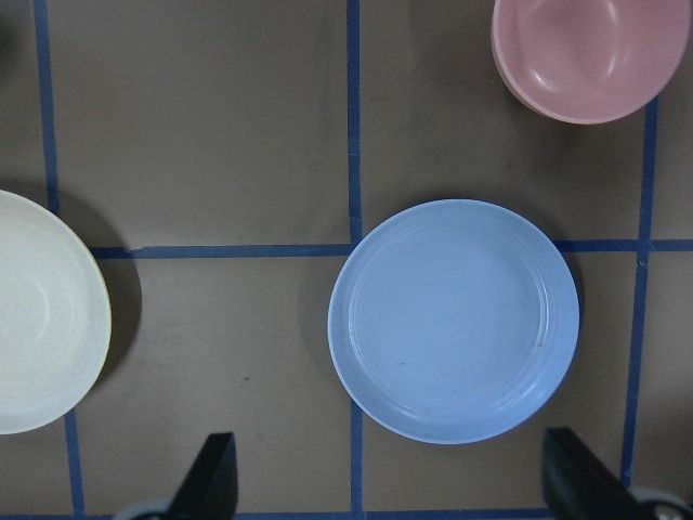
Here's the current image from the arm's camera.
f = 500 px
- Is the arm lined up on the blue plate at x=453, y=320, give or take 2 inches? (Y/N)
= N
